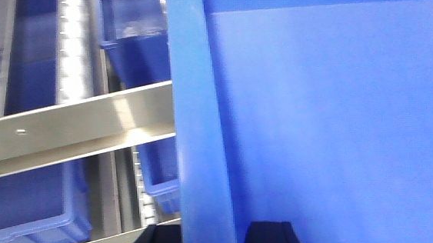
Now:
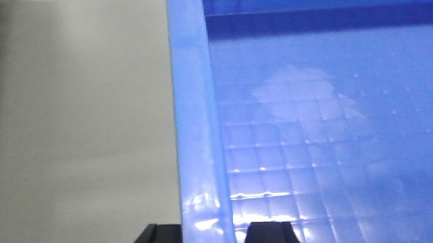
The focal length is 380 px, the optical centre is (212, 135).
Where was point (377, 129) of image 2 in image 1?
[379, 129]
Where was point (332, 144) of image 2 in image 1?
[334, 144]
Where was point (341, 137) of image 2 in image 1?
[343, 137]
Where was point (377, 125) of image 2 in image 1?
[379, 125]
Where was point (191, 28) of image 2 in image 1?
[191, 26]
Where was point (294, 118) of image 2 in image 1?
[296, 118]
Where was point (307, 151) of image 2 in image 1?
[308, 152]
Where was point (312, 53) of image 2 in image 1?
[313, 53]
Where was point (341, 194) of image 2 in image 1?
[343, 195]
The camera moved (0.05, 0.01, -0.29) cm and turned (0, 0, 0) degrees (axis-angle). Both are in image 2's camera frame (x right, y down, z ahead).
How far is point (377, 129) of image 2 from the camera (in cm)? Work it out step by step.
Same point in image 1: (379, 129)
Lens distortion: small
Without the rotation = (379, 129) rotated by (0, 0, 0) degrees = (379, 129)
Parallax in x = 379 - 377 = 2 px, too small to triangulate
Depth by eye ≈ 31.0 cm
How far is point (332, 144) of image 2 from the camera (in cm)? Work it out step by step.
Same point in image 1: (334, 144)
Lens distortion: small
Without the rotation = (334, 144) rotated by (0, 0, 0) degrees = (334, 144)
Parallax in x = 334 - 332 = 2 px, too small to triangulate
Depth by eye ≈ 30.0 cm
